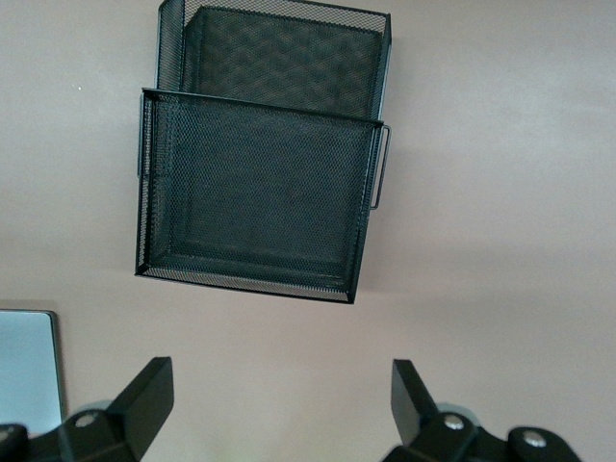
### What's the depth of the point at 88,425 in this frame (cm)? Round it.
Somewhere near 10 centimetres.

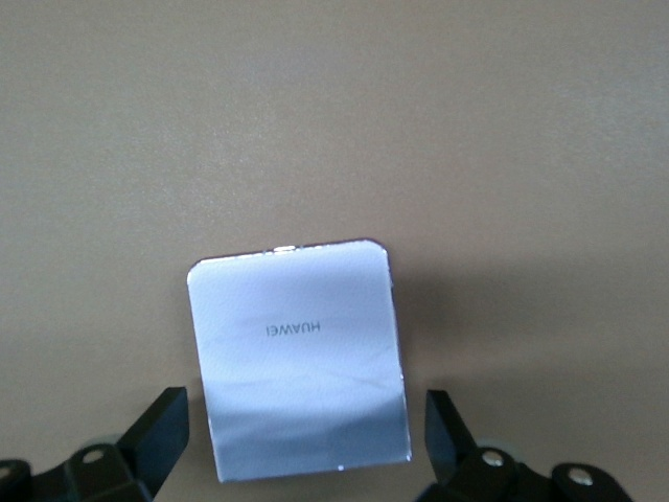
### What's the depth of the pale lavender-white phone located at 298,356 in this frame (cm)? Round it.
Somewhere near 14 centimetres.

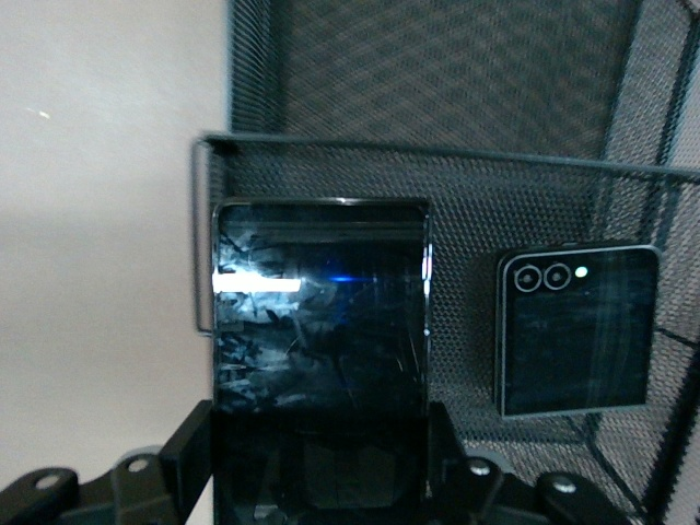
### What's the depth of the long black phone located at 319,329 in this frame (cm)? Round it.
Somewhere near 14 centimetres.

